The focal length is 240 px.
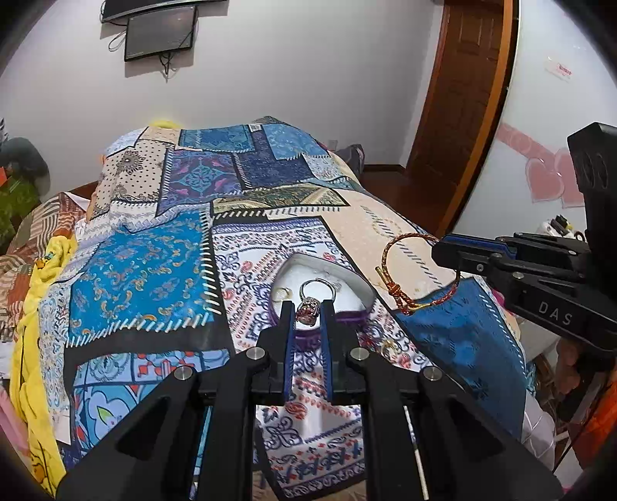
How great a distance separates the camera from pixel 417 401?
60mm

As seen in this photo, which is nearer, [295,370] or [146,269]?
[295,370]

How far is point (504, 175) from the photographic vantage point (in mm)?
795

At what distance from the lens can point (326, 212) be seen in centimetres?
38.7

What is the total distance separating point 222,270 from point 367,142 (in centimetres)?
193.8

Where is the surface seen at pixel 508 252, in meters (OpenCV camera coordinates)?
(0.129, 0.003, 0.114)

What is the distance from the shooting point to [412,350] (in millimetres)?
199

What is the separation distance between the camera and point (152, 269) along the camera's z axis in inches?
9.63

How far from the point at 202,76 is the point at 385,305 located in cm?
145.8

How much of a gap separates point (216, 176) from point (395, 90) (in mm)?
1825

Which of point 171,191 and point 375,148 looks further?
point 375,148

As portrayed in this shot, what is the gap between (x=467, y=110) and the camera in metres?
1.29

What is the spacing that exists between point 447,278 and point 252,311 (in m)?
0.27

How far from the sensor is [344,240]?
33.9 cm

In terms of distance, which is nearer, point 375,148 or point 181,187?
point 181,187

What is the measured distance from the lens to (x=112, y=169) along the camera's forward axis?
432 mm

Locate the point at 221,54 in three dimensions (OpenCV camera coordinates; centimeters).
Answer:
(-49.8, -110.5, 94.3)
